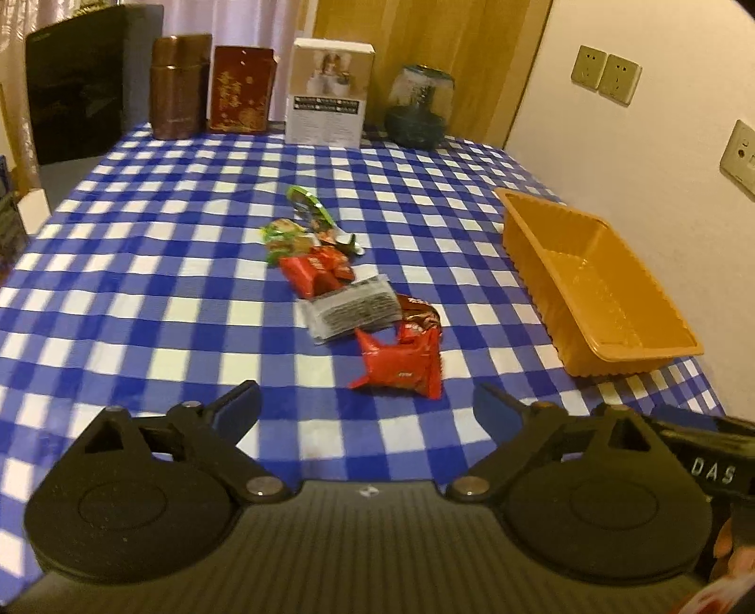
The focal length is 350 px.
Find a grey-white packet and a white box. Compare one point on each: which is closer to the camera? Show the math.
Grey-white packet: at (352, 312), depth ≈ 27.8 cm
White box: at (331, 92), depth ≈ 51.1 cm
Comparison: 27.8 < 51.1
Closer to the camera: grey-white packet
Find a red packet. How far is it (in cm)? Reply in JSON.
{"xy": [401, 366], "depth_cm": 23.8}
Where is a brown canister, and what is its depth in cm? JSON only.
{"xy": [180, 85], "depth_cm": 45.8}
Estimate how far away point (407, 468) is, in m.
0.21
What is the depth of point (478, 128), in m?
0.75
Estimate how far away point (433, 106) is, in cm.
58.8
